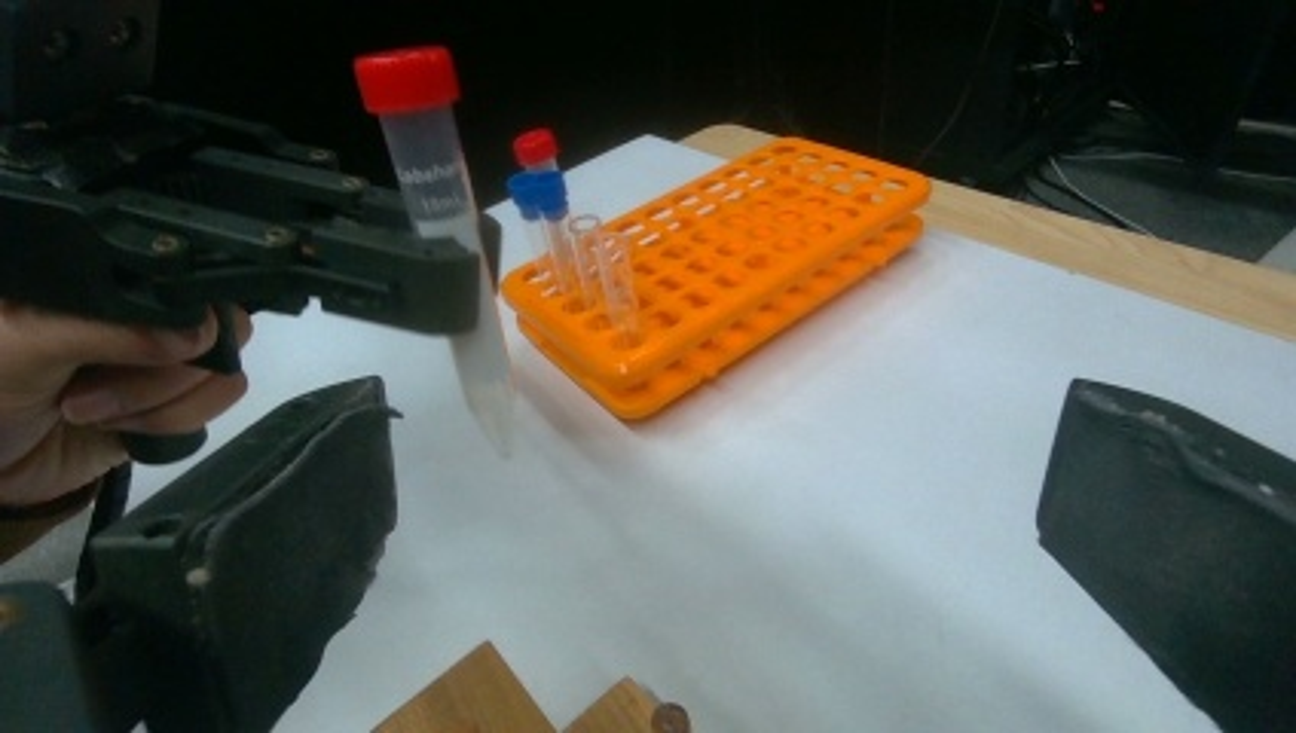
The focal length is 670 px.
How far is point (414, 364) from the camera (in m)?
0.415
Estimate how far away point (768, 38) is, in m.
1.492
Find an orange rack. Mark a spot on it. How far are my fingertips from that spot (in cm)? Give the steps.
Where the fingertips would meet: at (699, 404), depth: about 11.2 cm
Orange rack: at (732, 261), depth: about 35.9 cm
Forward = object depth - fingertip depth = 35.9 - 11.2 = 24.7 cm
Right of the fingertips: about 3.7 cm
Down from the fingertips: about -6.3 cm
Straight-line distance = sqrt(forward^2 + right^2 + down^2) = sqrt(24.7^2 + 3.7^2 + (-6.3)^2) = 25.8 cm
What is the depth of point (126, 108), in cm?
17.5
